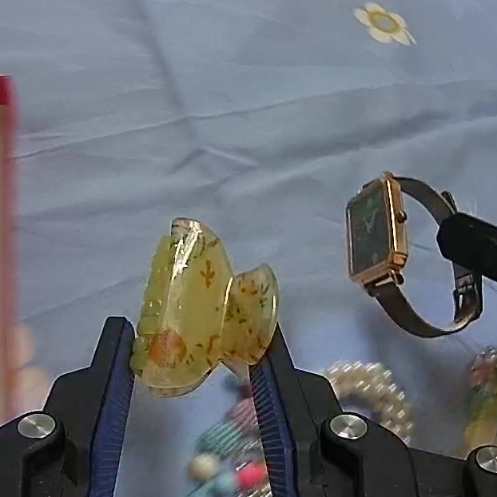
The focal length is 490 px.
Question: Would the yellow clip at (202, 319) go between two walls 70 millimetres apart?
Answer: yep

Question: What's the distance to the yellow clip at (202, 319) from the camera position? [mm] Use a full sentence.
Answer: The scene depth at the yellow clip at (202, 319) is 110 millimetres.

